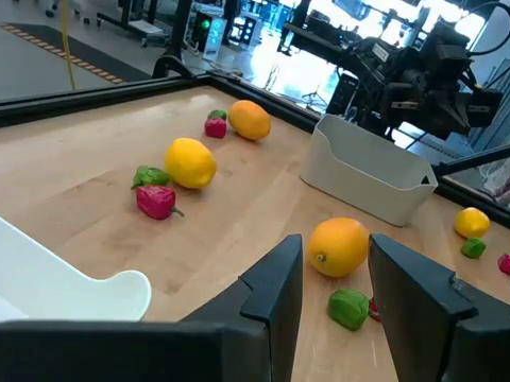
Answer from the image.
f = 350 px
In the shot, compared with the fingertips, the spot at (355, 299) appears lower.
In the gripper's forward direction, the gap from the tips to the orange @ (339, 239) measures 19 cm.
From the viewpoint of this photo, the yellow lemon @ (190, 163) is 36 cm away.
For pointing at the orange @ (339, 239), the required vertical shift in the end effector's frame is down.
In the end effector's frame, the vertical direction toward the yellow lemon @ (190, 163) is down.
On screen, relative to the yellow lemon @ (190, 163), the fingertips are lower.
